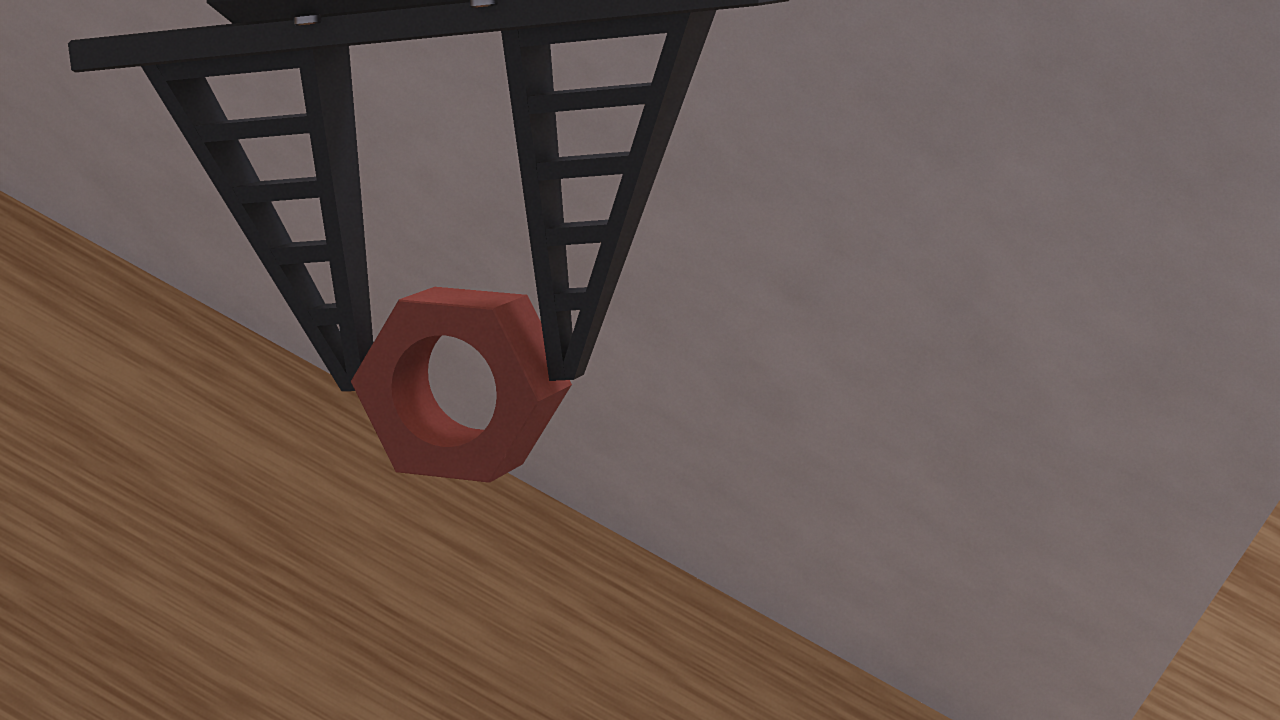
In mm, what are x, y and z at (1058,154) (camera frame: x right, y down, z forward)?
(160, -78, 1032)

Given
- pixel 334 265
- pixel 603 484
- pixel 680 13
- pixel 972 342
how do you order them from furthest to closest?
pixel 603 484, pixel 972 342, pixel 334 265, pixel 680 13

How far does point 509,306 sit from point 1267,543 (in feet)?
4.132

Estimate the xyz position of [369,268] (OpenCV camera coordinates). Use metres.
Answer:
(-0.151, -0.051, 1.515)

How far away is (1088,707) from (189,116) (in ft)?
3.508

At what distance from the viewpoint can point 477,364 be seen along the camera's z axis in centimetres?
155.0

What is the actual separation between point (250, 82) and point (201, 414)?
0.357 m

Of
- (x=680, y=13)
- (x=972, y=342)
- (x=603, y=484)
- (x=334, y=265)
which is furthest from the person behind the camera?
(x=603, y=484)

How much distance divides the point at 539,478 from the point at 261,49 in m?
1.176

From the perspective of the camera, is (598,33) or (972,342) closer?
(598,33)

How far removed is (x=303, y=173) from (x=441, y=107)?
0.183m

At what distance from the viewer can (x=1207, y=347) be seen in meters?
1.093

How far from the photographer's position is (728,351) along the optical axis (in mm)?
1348

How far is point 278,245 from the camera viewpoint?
0.503 meters

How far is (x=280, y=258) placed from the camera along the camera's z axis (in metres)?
0.499

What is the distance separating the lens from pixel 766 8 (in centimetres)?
105.7

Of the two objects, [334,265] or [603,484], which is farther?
[603,484]

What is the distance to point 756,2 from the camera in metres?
0.456

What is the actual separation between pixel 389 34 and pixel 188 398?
1240 mm

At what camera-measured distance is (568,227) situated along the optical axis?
1.574 ft

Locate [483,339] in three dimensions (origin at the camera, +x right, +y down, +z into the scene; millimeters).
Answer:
(-28, -4, 484)

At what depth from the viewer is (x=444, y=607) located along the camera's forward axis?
164.1 cm
